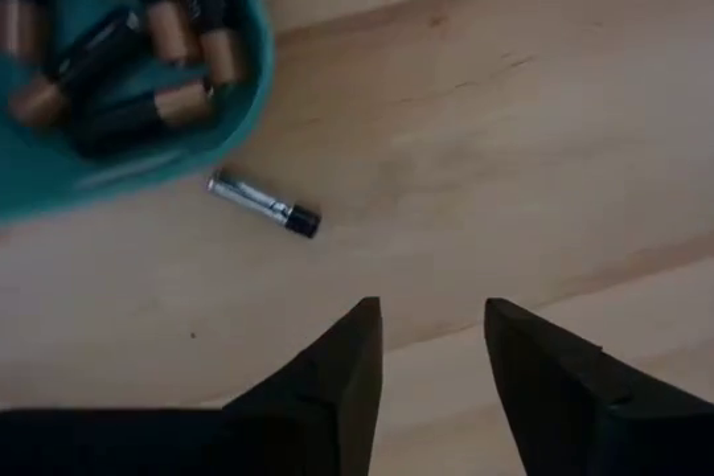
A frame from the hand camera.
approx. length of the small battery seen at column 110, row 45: 5 cm.
